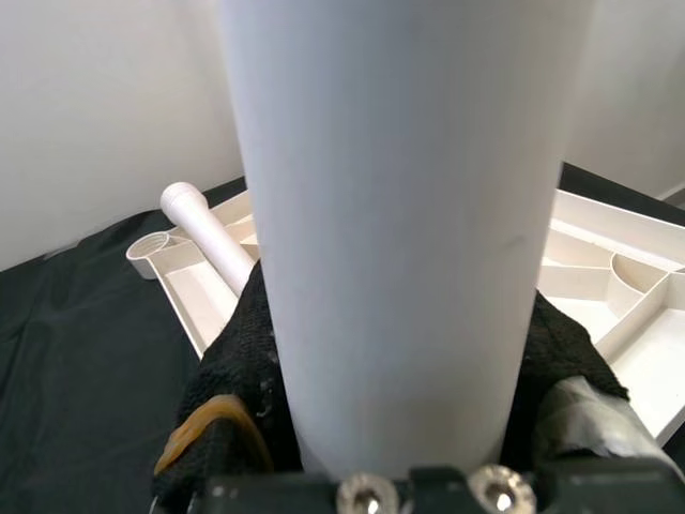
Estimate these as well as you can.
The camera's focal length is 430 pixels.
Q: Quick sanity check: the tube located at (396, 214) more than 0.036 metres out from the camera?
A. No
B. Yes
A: B. Yes
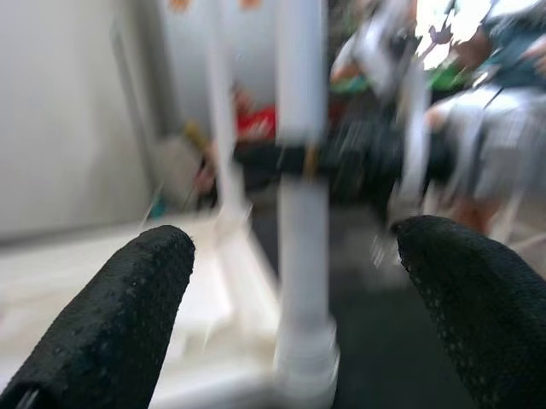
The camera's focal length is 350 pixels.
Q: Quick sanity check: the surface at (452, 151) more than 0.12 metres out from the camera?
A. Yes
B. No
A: A. Yes
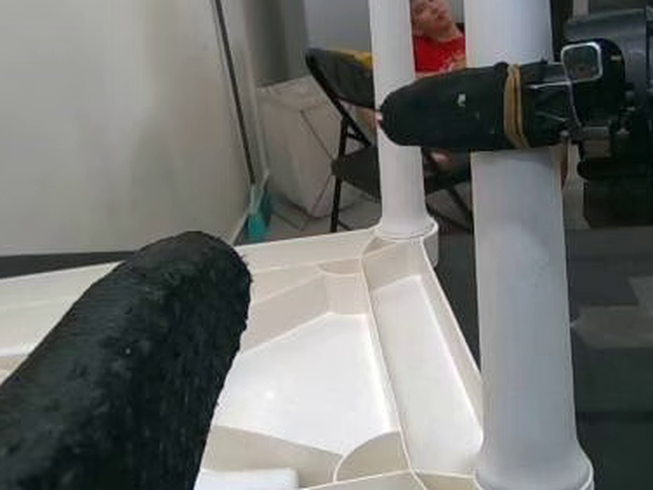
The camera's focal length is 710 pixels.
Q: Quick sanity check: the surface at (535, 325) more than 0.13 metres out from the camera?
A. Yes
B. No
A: A. Yes
